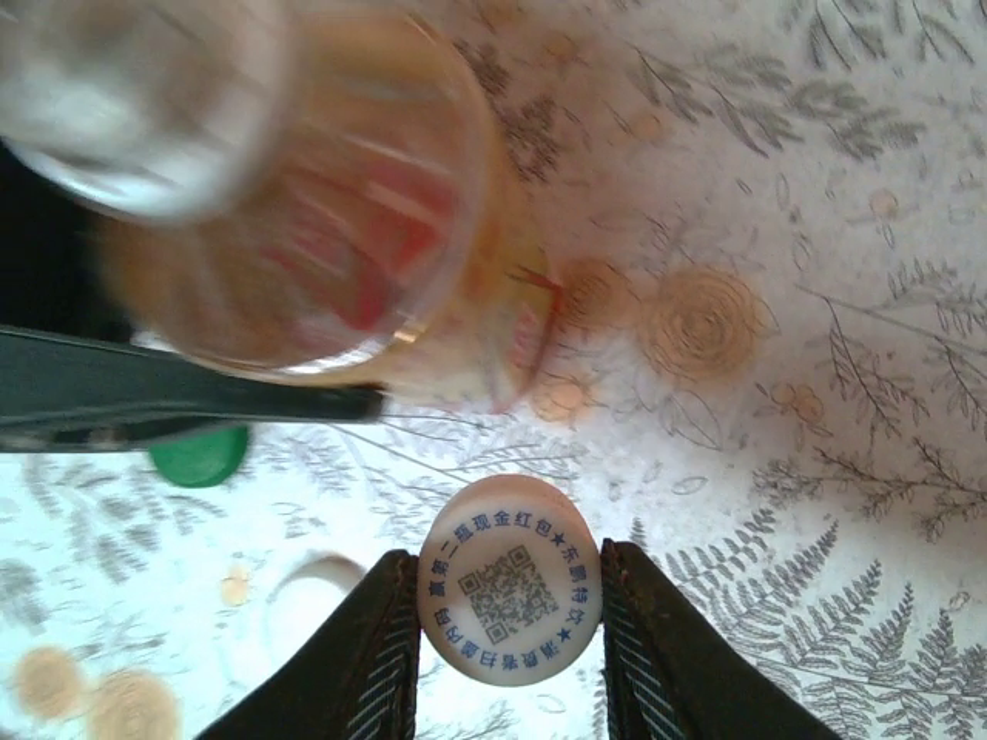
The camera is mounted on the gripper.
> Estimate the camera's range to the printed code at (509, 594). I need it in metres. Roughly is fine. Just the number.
0.09
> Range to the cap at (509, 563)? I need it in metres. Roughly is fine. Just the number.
0.09
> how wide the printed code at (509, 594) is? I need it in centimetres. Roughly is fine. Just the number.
1
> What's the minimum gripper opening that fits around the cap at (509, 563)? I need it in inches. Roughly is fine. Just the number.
1
